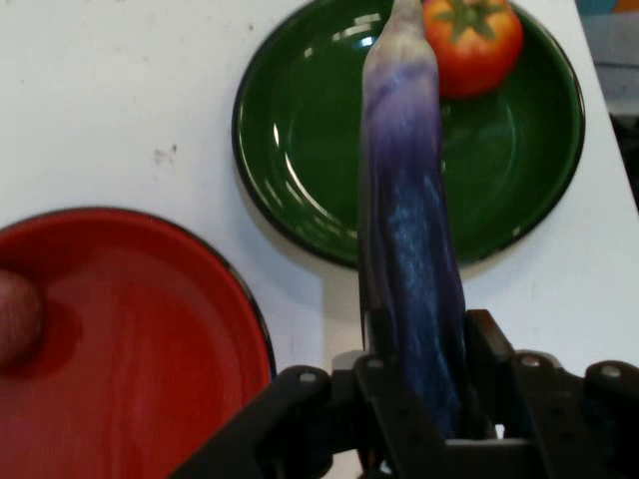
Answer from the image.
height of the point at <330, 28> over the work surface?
0.6 in

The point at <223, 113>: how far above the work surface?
0.0 in

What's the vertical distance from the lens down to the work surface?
14.8 in

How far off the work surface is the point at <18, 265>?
0.8 in

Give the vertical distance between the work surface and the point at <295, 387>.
9.6 in

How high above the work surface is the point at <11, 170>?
0.0 in

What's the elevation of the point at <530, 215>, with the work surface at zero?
1.0 in

